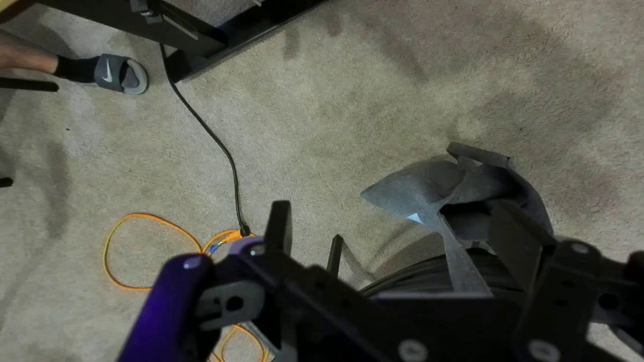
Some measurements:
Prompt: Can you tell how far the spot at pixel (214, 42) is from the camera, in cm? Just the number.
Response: 101.6

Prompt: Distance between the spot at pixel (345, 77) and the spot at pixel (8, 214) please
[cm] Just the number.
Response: 140.0

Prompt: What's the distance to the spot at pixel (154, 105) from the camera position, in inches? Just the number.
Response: 49.1

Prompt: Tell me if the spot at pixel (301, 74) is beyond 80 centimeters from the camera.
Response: yes

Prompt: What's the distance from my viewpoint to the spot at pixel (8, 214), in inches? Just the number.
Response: 56.4

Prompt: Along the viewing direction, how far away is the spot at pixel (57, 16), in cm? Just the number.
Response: 126.7

